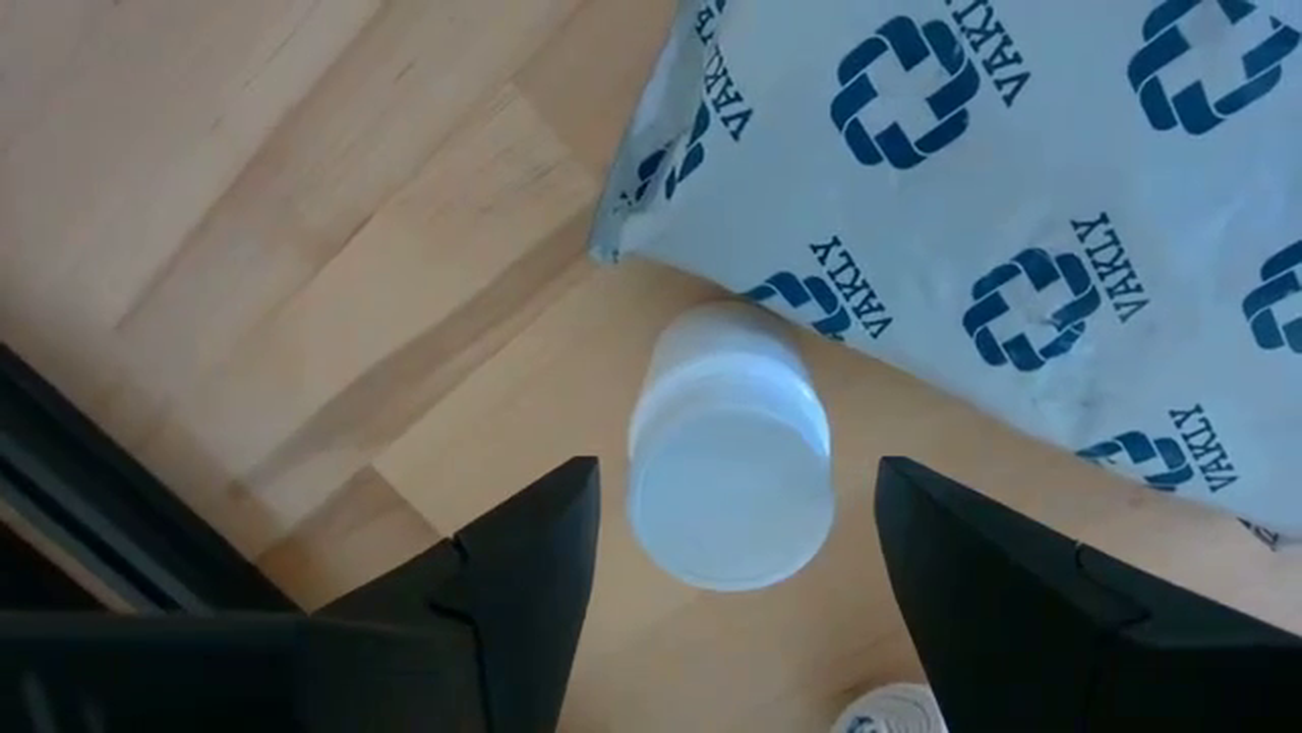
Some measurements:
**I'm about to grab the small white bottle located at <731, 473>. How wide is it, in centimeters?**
3.4 centimeters

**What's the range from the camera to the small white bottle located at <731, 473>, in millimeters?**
110 millimeters

